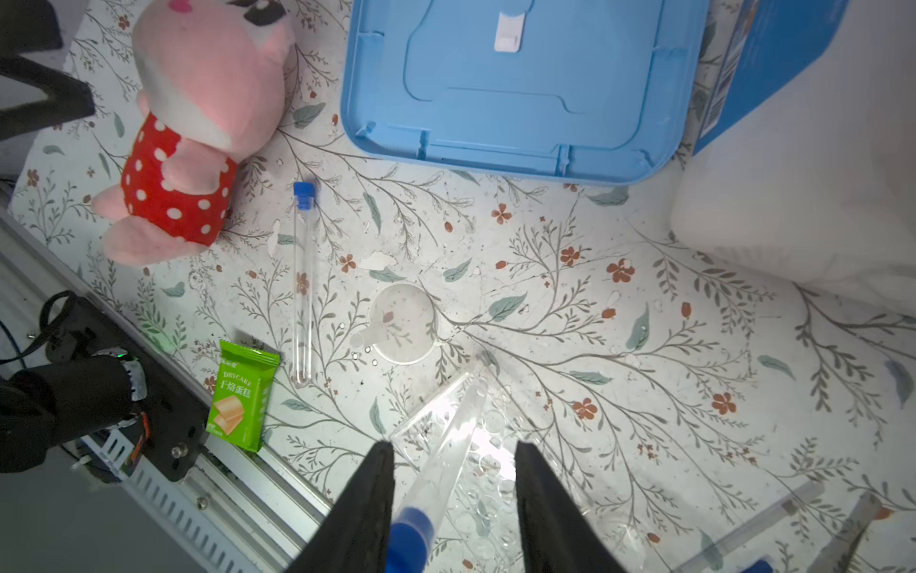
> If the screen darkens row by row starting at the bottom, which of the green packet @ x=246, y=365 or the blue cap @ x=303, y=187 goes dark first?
the green packet
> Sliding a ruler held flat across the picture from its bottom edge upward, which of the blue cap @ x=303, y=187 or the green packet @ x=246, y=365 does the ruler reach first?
the green packet
